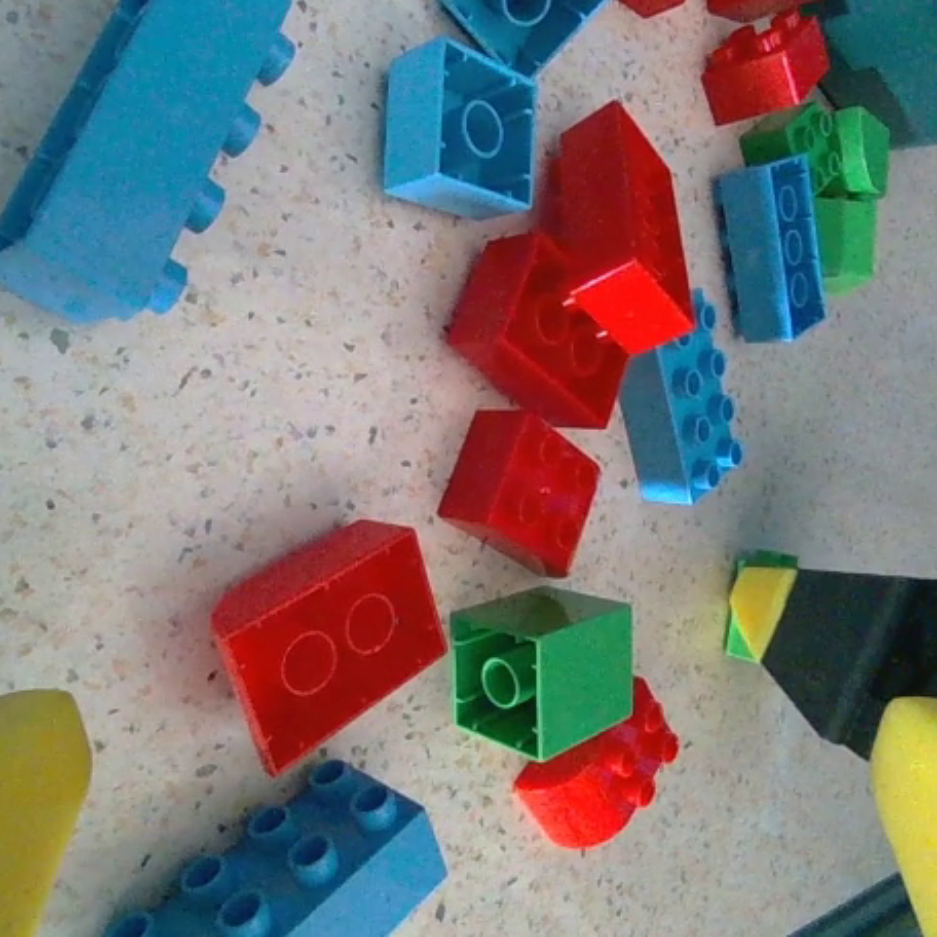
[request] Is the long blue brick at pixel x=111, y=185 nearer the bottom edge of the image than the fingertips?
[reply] No.
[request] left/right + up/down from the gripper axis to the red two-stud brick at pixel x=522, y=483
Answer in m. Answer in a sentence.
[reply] To line the gripper up with the red two-stud brick at pixel x=522, y=483 in its own frame, it should move 0.011 m to the right and 0.029 m down.
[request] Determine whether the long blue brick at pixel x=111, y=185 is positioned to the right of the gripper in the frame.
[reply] No
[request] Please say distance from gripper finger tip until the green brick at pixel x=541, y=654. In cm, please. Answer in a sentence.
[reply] The green brick at pixel x=541, y=654 sits 10.2 cm from the gripper's fingertips.
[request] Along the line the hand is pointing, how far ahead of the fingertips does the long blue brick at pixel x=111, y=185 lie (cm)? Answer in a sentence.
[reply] Projected onto the approach axis, the distance from the fingertips to the long blue brick at pixel x=111, y=185 comes to 5.6 cm.
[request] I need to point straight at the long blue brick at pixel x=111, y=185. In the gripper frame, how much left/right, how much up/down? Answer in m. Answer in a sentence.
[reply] To line the gripper up with the long blue brick at pixel x=111, y=185 in its own frame, it should move 0.056 m to the left and 0.053 m up.
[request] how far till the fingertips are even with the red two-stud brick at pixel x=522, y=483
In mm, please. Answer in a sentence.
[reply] Along the tool axis, the red two-stud brick at pixel x=522, y=483 sits beyond the tool tip by 109 mm.
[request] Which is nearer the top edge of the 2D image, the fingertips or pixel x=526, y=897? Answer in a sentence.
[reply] The fingertips are nearer the top of the 2D image than pixel x=526, y=897.
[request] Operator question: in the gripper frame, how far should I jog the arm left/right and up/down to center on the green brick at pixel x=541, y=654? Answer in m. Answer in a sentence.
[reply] The sideways and vertical offset from the gripper's axis to the green brick at pixel x=541, y=654 is 0.015 m to the right and 0.060 m down.
